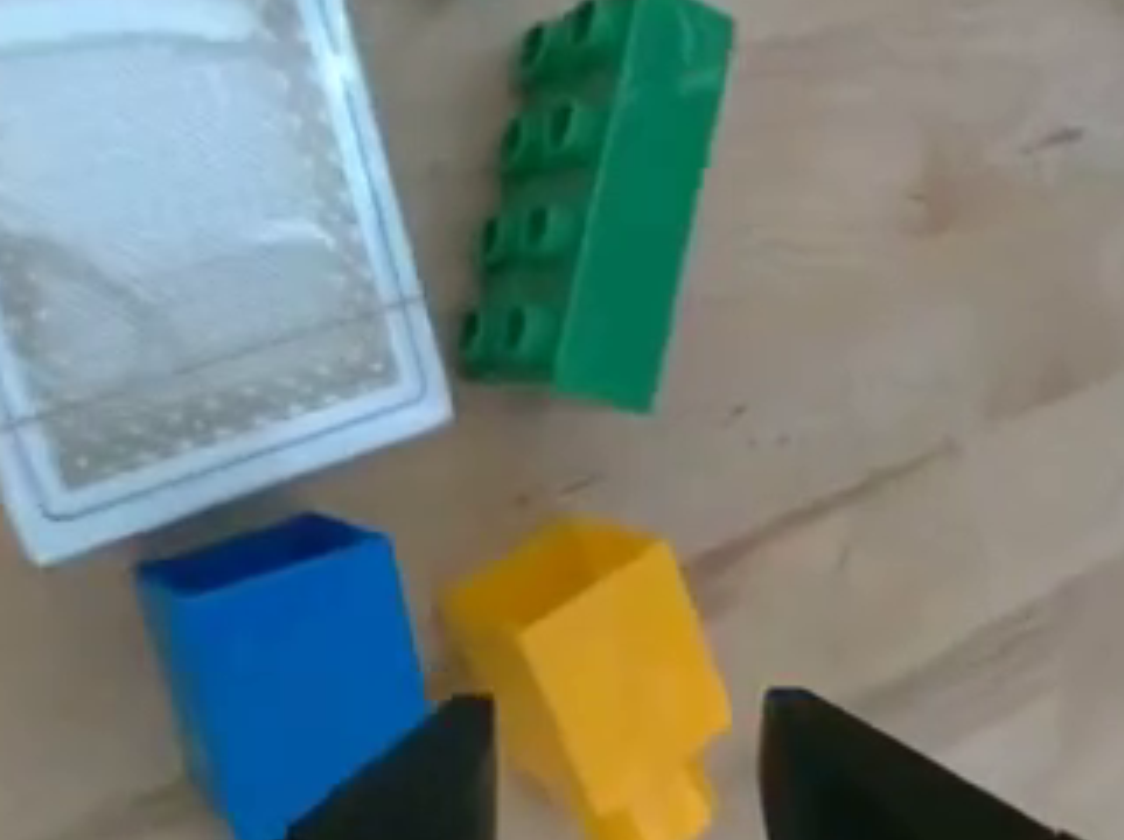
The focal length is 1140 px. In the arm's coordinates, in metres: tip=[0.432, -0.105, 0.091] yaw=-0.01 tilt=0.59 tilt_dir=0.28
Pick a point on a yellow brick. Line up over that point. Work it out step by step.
Yellow brick: pixel (590, 677)
Where the gripper would land: (359, 599)
Error right in the image ≈ 0.037 m
Error up in the image ≈ -0.018 m
Image right, in the arm's axes = (cos(yaw), sin(yaw)) = (cos(-0.01), sin(-0.01)) = (1.000, -0.010)
Image up, in the arm's axes = (-sin(yaw), cos(yaw)) = (0.010, 1.000)
Move = error right × image right + error up × image up = 0.037 × (1.000, -0.010) + (-0.018) × (0.010, 1.000) = (0.037, -0.018) m
Goal = tip + move = (0.432, -0.105) + (0.037, -0.018) = (0.469, -0.123) m
Distance to move = √(0.037² + (-0.018)²) = 0.041 m
Lined up to begin with (within 0.02 m)? 0.041 ≥ 0.02, so no
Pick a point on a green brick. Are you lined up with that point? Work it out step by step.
Green brick: pixel (593, 194)
Where the gripper would land: (359, 599)
Error right in the image ≈ 0.039 m
Error up in the image ≈ 0.056 m
Image right, in the arm's axes = (cos(yaw), sin(yaw)) = (cos(-0.01), sin(-0.01)) = (1.000, -0.010)
Image up, in the arm's axes = (-sin(yaw), cos(yaw)) = (0.010, 1.000)
Move = error right × image right + error up × image up = 0.039 × (1.000, -0.010) + 0.056 × (0.010, 1.000) = (0.040, 0.056) m
Goal = tip + move = (0.432, -0.105) + (0.040, 0.056) = (0.472, -0.049) m
Distance to move = √(0.040² + 0.056²) = 0.069 m
Lined up (within 0.02 m)? 0.069 ≥ 0.02, so no
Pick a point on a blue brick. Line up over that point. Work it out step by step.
Blue brick: pixel (285, 666)
Where the gripper would land: (359, 599)
Error right in the image ≈ -0.012 m
Error up in the image ≈ -0.008 m
Image right, in the arm's axes = (cos(yaw), sin(yaw)) = (cos(-0.01), sin(-0.01)) = (1.000, -0.010)
Image up, in the arm's axes = (-sin(yaw), cos(yaw)) = (0.010, 1.000)
Move = error right × image right + error up × image up = -0.012 × (1.000, -0.010) + (-0.008) × (0.010, 1.000) = (-0.012, -0.008) m
Goal = tip + move = (0.432, -0.105) + (-0.012, -0.008) = (0.420, -0.113) m
Distance to move = √((-0.012)² + (-0.008)²) = 0.014 m
Lined up to begin with (within 0.02 m)? 0.014 < 0.02, so yes
